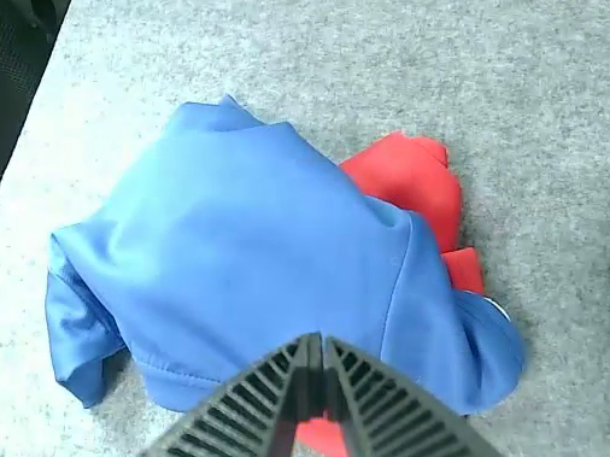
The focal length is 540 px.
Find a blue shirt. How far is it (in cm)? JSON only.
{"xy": [245, 244], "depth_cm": 26.8}
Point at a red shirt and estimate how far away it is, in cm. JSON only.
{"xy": [406, 183], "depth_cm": 30.2}
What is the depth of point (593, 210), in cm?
30.8
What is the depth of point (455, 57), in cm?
35.9
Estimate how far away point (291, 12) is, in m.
0.408
